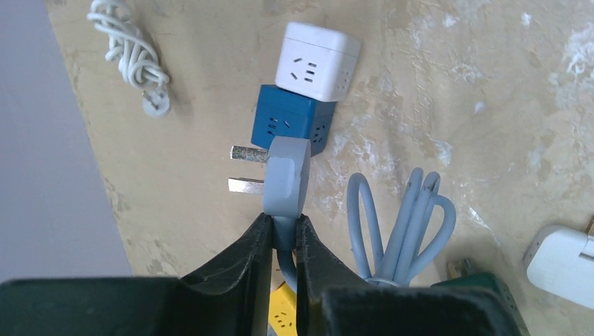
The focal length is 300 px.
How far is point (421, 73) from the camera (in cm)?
27.0
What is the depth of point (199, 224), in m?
0.451
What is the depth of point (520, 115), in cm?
24.4
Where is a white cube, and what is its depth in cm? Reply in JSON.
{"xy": [320, 50], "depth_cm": 24.6}
